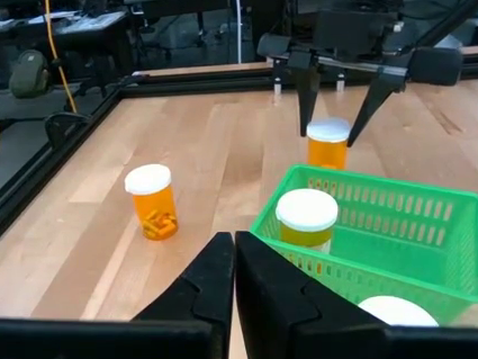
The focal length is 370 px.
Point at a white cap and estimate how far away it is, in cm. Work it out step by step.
Pixel: (307, 208)
Edges: (277, 210), (337, 210)
Size in pixels = 337 - 277 = 60 px
Real size ≈ 4.5 cm
Depth = focal length * real size / size in pixels = 370 * 4.5 / 60 = 27.8 cm
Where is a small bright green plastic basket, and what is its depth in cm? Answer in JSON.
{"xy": [409, 248], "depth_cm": 31.9}
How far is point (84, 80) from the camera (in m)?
3.095
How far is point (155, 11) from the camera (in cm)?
102.8
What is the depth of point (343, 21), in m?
0.313
